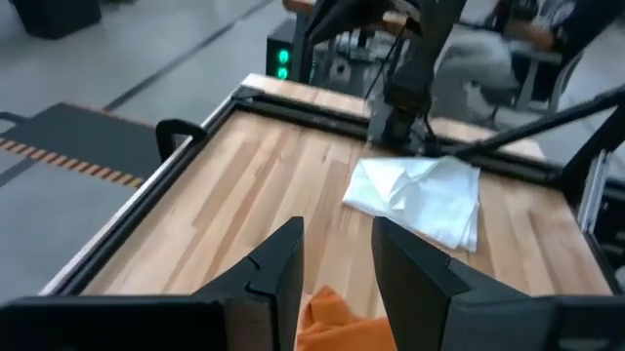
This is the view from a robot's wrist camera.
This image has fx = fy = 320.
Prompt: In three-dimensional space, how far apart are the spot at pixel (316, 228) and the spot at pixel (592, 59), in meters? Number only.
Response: 5.039

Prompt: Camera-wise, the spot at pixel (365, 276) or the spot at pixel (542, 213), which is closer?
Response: spot at pixel (365, 276)

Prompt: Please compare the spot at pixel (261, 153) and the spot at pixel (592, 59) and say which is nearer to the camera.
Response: spot at pixel (261, 153)

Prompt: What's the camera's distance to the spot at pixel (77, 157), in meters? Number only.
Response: 1.752

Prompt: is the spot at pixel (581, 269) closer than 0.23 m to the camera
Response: no

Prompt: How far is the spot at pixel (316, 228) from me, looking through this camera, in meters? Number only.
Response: 0.509

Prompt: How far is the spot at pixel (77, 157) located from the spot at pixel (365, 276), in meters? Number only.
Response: 1.923

